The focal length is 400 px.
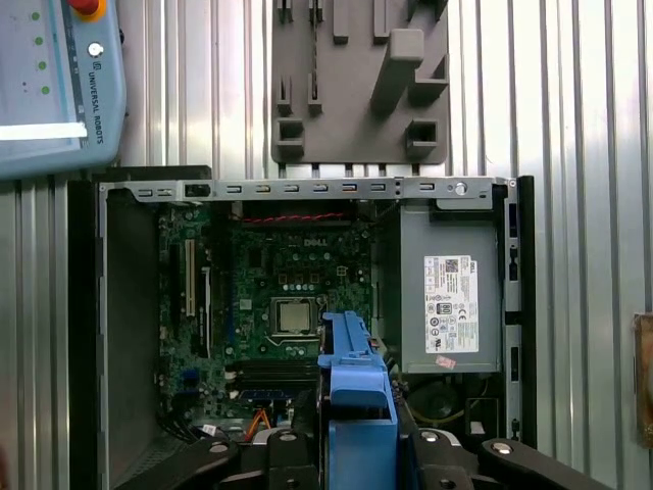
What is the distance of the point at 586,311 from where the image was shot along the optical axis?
1.567 ft

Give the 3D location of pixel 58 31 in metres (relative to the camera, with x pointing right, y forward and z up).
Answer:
(-0.299, 0.445, 0.243)

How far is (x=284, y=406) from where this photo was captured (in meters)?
0.449

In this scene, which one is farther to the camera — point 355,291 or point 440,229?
point 355,291

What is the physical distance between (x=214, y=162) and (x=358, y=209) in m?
0.181

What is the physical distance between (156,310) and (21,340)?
18.0 cm

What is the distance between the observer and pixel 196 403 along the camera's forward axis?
1.495ft

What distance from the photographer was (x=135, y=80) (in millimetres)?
480

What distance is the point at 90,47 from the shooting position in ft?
1.438

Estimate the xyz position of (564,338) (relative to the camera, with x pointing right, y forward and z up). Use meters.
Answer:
(0.284, 0.477, -0.106)

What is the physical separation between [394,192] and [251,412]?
11.93 inches

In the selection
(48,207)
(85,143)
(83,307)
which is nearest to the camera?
(83,307)

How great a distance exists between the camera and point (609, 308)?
477 millimetres

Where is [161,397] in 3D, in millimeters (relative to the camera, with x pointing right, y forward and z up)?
(-189, 459, -169)

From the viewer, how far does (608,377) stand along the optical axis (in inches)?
18.75

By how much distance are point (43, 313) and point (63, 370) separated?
0.072 metres

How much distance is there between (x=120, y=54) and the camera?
445mm

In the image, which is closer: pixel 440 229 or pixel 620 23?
pixel 440 229

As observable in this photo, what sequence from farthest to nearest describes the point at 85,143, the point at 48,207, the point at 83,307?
1. the point at 48,207
2. the point at 85,143
3. the point at 83,307

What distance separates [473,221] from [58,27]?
1.605 feet

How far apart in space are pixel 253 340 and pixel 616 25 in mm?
573

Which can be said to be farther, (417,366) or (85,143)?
(85,143)

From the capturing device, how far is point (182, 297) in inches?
17.92
